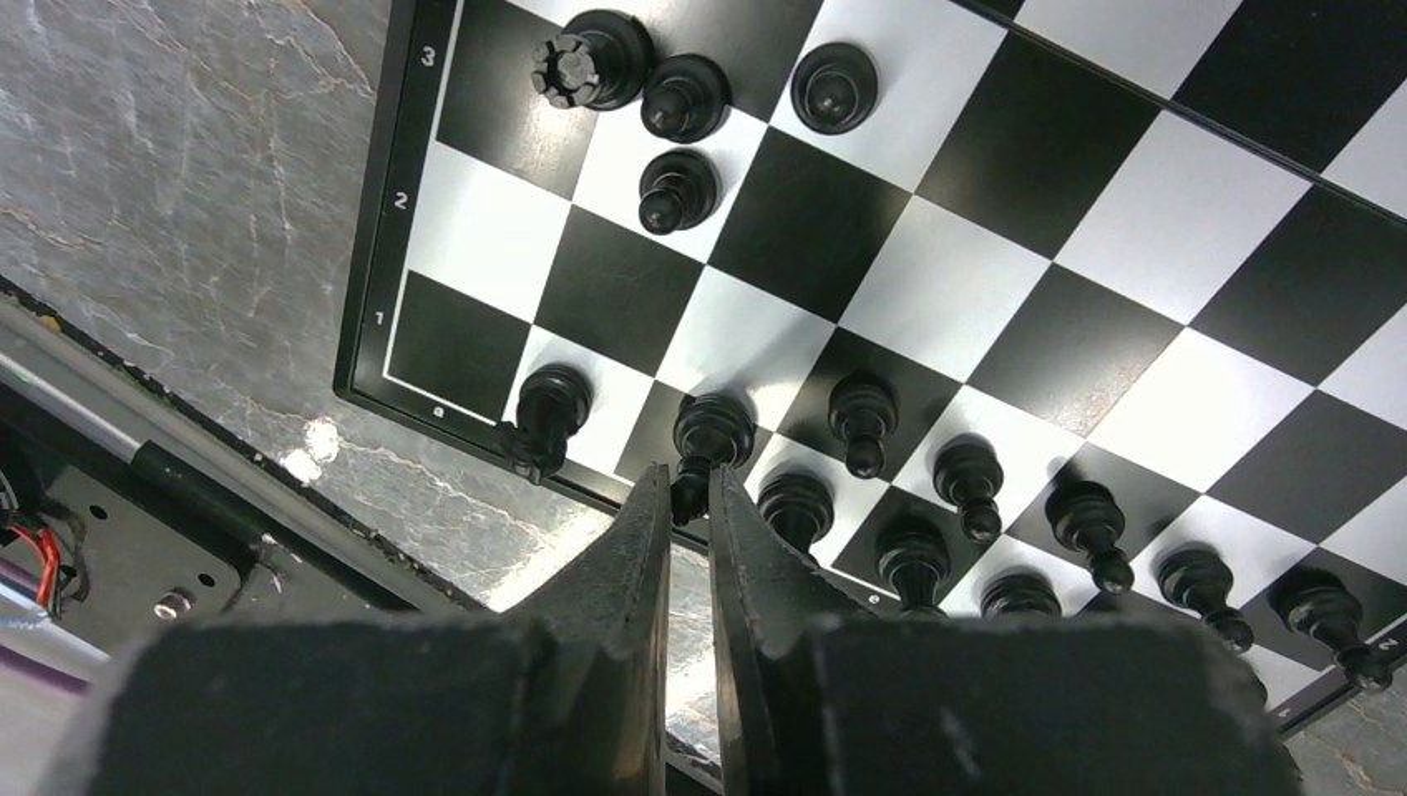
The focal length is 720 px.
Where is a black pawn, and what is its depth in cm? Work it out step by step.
Pixel: (1082, 513)
Edges: (1066, 487), (1127, 589)
Span in pixels = √((1127 - 1066)² + (589 - 487)²) = 119 px
Real span ≈ 2.6 cm
Distance from the camera = focal length × real span / span in pixels = 720 × 2.6 / 119 = 15.7 cm
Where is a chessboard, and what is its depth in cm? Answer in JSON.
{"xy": [1087, 247], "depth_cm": 14.1}
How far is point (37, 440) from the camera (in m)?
0.23
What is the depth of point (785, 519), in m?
0.17
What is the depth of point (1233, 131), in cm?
12.7
